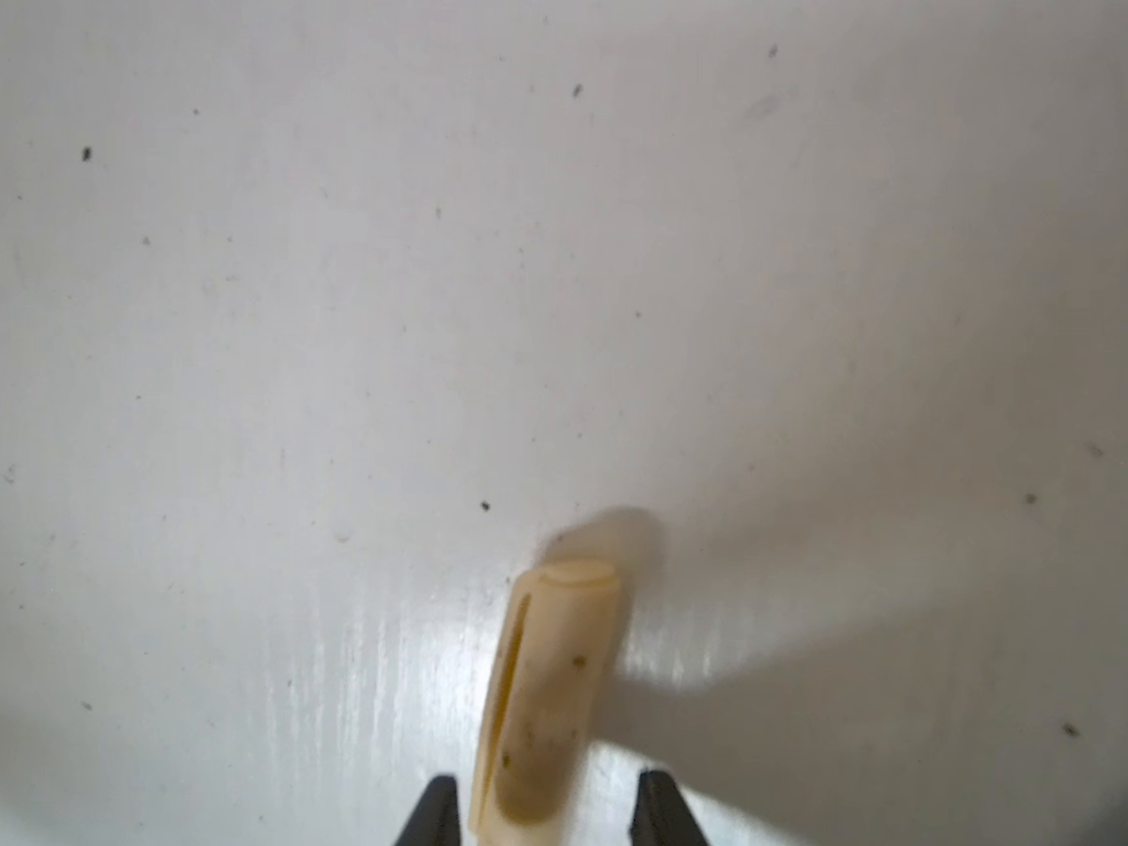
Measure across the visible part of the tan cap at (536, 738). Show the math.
Physical size: about 1.8 cm
Edge pixels: (481, 725), (586, 750)
Apparent size = sqrt((586 - 481)^2 + (750 - 725)^2) = 108 px
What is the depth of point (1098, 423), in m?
0.08
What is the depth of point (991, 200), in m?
0.08
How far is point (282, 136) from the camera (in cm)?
10.9
